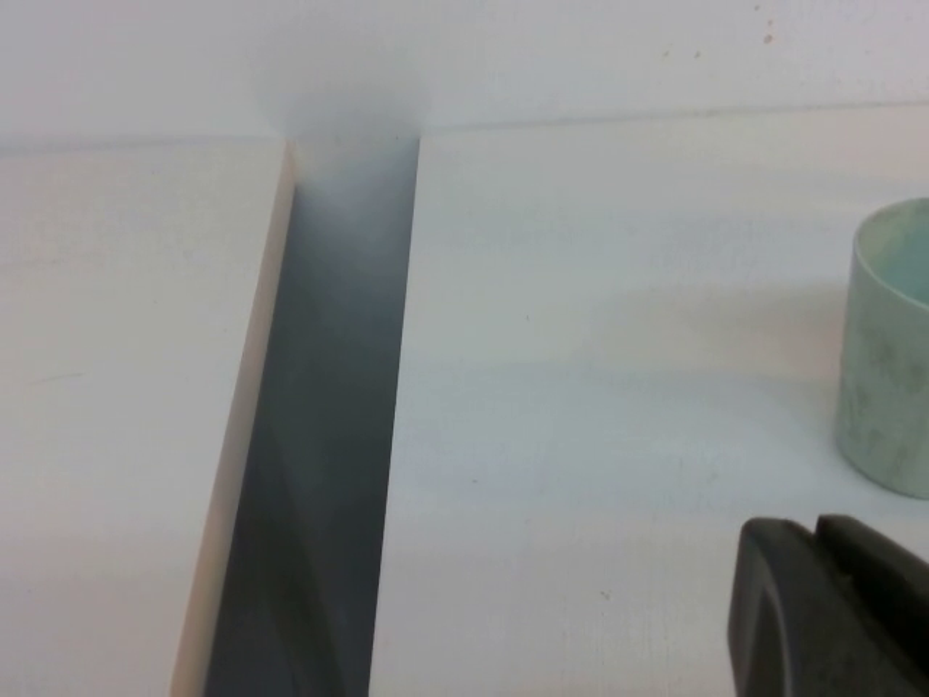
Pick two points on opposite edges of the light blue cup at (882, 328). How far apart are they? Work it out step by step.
Actual span ~ 10.3 cm
Edges: (882, 209), (882, 485)
Apparent span = 485 - 209 = 276 px
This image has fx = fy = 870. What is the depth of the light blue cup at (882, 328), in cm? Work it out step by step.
Depth = focal length * actual span / apparent span = 870 * 10.3 / 276 = 32.5 cm
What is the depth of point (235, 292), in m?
0.483
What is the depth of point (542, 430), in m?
0.367
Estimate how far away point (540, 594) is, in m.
0.304
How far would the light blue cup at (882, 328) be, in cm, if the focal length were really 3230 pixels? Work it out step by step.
Depth = focal length * actual span / apparent span = 3230 * 10.3 / 276 = 120.5 cm
